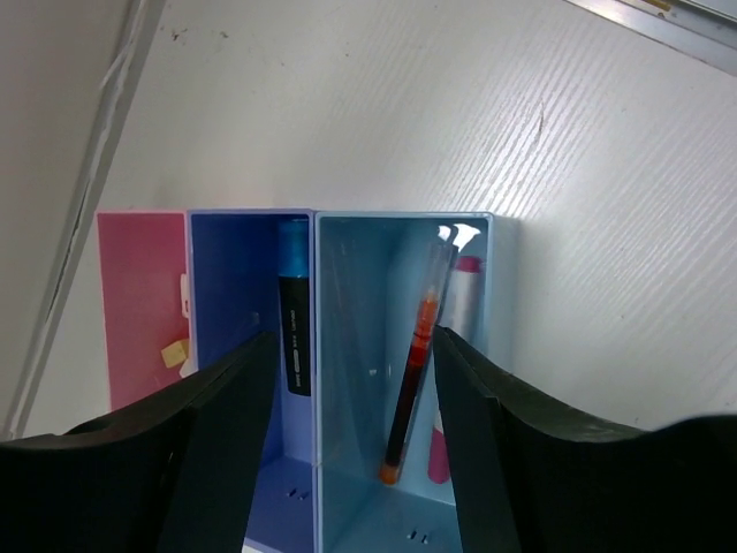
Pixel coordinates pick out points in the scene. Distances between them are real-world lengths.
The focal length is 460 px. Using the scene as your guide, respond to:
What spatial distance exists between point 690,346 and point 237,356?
0.19 metres

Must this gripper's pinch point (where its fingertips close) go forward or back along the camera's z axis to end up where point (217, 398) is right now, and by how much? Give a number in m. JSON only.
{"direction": "back", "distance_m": 0.057}

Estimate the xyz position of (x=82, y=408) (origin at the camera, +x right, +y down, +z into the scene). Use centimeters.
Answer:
(-26.0, 11.6, 40.5)

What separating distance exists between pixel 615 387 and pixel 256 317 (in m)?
0.19

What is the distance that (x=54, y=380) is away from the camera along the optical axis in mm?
421

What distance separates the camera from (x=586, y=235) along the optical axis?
0.693ft

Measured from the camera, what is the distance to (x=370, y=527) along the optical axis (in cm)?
23.4

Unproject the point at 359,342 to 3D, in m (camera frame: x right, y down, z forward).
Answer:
(-0.005, 0.032, 0.229)

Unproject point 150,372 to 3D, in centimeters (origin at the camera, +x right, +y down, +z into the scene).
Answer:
(-13.9, 5.9, 28.6)

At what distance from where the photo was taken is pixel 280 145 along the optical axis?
0.28 metres

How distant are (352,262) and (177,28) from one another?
22.8 cm

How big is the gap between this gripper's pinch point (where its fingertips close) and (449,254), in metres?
0.10

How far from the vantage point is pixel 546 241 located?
0.22m

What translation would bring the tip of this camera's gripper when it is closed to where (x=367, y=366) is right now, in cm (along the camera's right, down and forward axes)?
(0.4, 2.6, 9.0)

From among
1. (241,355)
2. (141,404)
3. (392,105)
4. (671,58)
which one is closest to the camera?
(141,404)

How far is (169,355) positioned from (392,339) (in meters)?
0.14

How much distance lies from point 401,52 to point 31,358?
445 millimetres

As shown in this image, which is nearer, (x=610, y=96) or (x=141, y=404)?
(x=141, y=404)

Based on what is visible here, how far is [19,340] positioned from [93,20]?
0.31 m

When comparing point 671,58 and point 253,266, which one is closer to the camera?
point 671,58

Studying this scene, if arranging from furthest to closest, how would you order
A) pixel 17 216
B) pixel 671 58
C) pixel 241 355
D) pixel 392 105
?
1. pixel 17 216
2. pixel 392 105
3. pixel 671 58
4. pixel 241 355

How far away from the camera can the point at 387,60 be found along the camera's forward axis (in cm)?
24.6

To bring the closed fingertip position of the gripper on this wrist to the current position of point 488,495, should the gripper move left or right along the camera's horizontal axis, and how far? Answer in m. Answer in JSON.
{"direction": "right", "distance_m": 0.027}

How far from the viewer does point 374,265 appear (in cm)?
23.8

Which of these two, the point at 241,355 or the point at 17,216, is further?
the point at 17,216

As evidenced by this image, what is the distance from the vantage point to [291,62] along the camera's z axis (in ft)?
0.89

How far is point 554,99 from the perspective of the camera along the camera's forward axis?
0.21 meters
